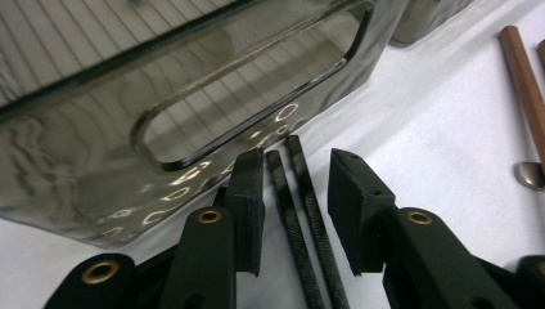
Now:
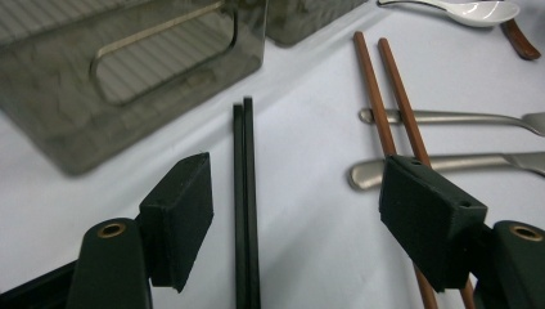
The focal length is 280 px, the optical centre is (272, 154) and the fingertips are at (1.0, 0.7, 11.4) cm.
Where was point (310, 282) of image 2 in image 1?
out of view
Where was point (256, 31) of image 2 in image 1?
[383, 34]
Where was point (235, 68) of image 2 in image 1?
[338, 87]
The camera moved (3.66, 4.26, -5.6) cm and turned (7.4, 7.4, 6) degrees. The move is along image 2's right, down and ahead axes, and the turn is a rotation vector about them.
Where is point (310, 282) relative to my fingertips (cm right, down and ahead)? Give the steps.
Same point in image 1: out of view, so can't triangulate
Estimated depth ≈ 13.3 cm
Right of the camera = (x - centre x) · depth / focal length = (310 - 272) · 13.3 / 280 = 1.8 cm
Down from the camera = (y - centre y) · depth / focal length = (282 - 154) · 13.3 / 280 = 6.1 cm
Offset = (right, down, depth) - fingertips = (1.8, 6.1, 13.3) - (1.0, 0.7, 11.4) = (0.8, 5.4, 1.9) cm
Between the fingers? no
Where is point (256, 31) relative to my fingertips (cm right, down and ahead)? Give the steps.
Same point in image 1: (383, 34)
Lens distortion: small
Corrected for the turn = (383, 34) rotated by (-7.4, -7.4, -6) degrees = (329, 70)
Parallax in x = 329 - 256 = 73 px
Pixels from centre = 329 - 272 = 57 px
Depth = (focal length · move right - pixels from centre · move ahead) / parallax = (280 · 3.66 - 57 · (-5.6)) / 73 = (1024.8 - (-319.2)) / 73 = 1344 / 73 = 18.4 cm
Right of the camera = (x - centre x) · depth / focal length = (256 - 272) · 18.4 / 280 = -1.1 cm
Down from the camera = (y - centre y) · depth / focal length = (31 - 154) · 18.4 / 280 = -8.1 cm
Offset = (right, down, depth) - fingertips = (-1.1, -8.1, 18.4) - (1.0, 0.7, 11.4) = (-2.1, -8.8, 7.0) cm
Between the fingers? no
